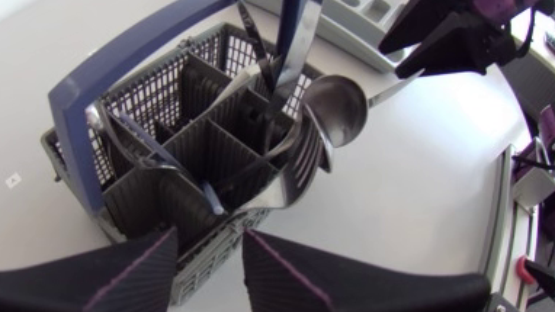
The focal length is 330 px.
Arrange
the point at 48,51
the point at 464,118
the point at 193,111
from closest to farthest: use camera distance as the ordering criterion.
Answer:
the point at 193,111, the point at 48,51, the point at 464,118

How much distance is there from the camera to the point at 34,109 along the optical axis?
34.0cm

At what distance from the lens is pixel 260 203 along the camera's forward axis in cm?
19.3

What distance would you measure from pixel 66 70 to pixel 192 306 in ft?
1.21

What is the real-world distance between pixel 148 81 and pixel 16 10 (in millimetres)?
497

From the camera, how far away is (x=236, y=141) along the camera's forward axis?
241mm

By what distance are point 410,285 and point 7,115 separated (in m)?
0.47

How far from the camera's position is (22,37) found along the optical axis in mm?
415

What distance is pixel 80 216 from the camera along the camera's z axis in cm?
28.3

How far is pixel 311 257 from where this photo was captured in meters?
0.08

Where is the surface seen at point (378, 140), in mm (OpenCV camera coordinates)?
(138, -21, 433)

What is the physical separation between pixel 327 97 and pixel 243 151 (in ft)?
0.28

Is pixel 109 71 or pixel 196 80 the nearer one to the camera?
pixel 109 71

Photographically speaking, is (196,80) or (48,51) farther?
(48,51)

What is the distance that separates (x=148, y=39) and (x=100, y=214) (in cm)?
11.3

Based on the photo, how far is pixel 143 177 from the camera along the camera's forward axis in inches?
8.24

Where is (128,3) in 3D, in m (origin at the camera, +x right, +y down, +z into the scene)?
(-0.261, -0.283, 0.511)

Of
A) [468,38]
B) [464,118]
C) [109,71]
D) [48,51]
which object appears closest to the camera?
[109,71]

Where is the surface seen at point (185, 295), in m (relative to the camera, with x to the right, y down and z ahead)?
(-0.074, 0.119, 0.254)

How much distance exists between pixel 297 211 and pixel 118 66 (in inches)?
10.08

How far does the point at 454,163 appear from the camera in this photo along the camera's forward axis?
17.61 inches

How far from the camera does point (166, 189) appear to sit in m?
0.23

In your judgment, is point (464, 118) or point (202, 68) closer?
point (202, 68)
